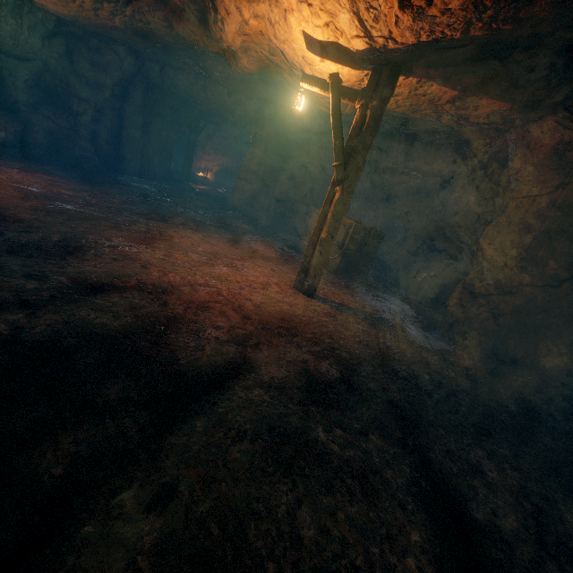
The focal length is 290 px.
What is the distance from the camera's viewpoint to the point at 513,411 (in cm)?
472

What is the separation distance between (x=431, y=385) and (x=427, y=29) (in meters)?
5.33

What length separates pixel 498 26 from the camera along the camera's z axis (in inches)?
150

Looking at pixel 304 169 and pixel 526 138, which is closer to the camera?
pixel 526 138

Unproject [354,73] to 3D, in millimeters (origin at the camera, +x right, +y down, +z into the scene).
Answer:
(1394, -4328, 5832)

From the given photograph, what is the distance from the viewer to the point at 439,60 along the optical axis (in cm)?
495

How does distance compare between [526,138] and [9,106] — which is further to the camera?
[9,106]

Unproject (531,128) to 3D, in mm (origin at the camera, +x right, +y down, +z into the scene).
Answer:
(5138, -3316, 6012)

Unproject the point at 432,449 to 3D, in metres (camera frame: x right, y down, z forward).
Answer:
(1.68, 1.88, 3.29)

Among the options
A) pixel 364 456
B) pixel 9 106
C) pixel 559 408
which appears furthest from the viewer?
pixel 9 106

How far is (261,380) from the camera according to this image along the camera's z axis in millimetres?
3381

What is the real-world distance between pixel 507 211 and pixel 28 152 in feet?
51.4

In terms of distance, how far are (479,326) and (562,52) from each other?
4951 mm

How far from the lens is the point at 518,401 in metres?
4.95

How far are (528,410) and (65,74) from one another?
1715 centimetres

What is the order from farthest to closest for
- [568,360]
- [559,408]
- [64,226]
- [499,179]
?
[499,179], [568,360], [64,226], [559,408]

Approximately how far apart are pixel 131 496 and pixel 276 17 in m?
7.43

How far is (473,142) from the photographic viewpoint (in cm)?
813

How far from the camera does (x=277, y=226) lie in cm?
1427

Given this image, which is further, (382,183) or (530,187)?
(382,183)

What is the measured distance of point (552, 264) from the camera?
624cm

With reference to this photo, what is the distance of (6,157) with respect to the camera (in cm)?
933

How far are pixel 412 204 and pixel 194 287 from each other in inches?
378
